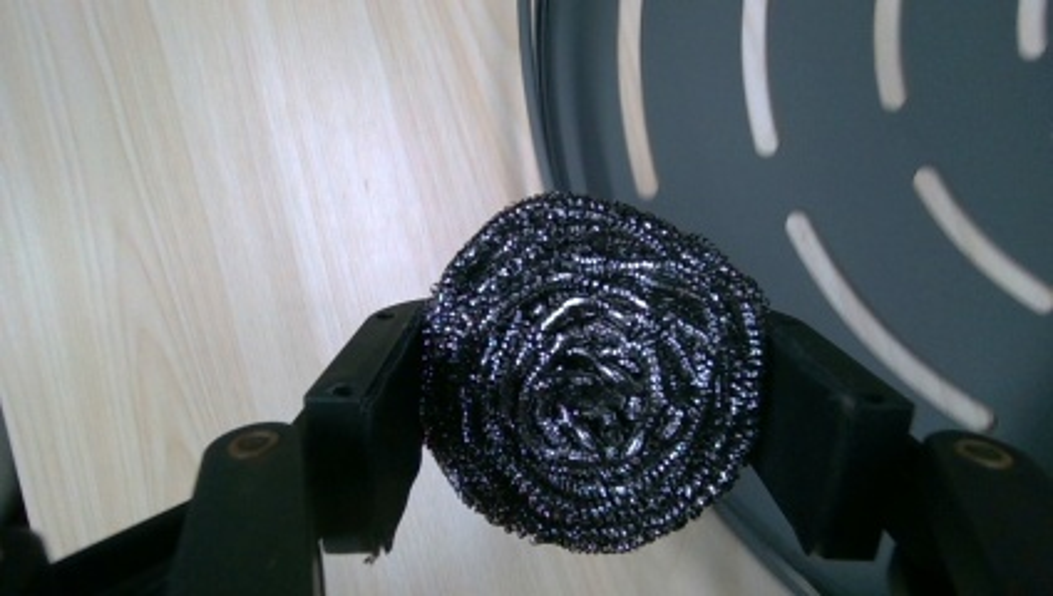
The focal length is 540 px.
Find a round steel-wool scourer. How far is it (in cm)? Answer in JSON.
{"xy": [594, 319], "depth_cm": 6.7}
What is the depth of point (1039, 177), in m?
0.162
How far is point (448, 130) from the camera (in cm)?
18.9
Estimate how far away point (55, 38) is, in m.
0.210
